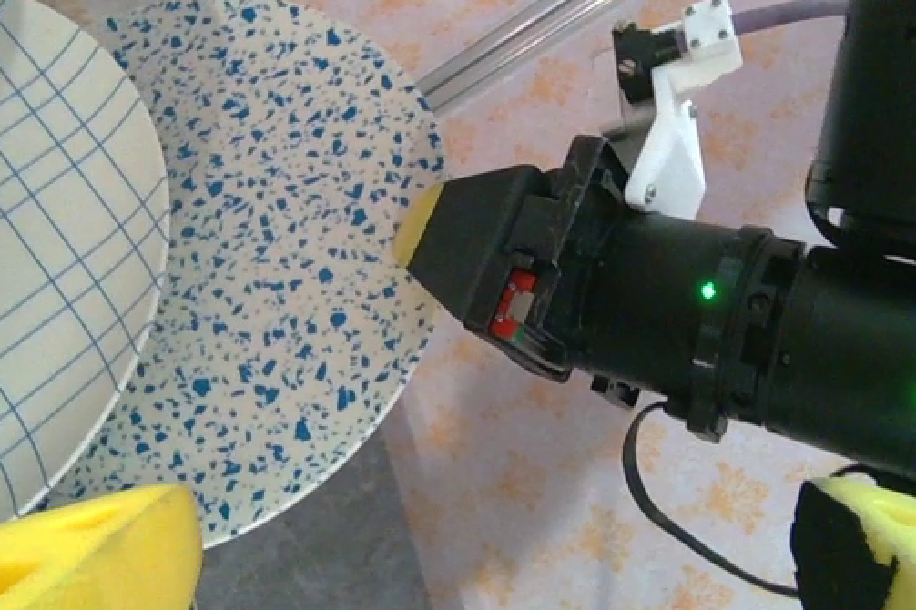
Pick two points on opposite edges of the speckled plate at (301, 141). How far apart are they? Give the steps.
Physical size ≈ 21.2 cm
Edges: (228, 538), (284, 4)
Apparent size = √((284 − 228)² + (538 − 4)²) = 537 px
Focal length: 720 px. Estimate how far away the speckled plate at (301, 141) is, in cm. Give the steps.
Distance from the camera = focal length × physical size ÷ apparent size = 720 × 21.2 ÷ 537 = 28.4 cm
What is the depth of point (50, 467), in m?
0.242
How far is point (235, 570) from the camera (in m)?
0.496
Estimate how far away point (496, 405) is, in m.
0.717
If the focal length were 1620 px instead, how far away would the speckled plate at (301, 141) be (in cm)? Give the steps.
Distance from the camera = focal length × physical size ÷ apparent size = 1620 × 21.2 ÷ 537 = 64.0 cm
